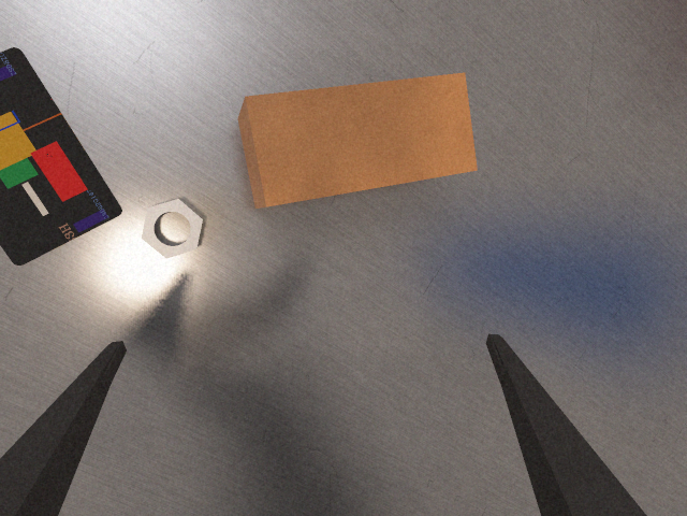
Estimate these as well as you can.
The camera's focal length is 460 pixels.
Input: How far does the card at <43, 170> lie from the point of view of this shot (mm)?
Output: 216
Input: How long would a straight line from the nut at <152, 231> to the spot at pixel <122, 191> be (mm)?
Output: 28
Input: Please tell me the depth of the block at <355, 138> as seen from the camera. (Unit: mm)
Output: 210
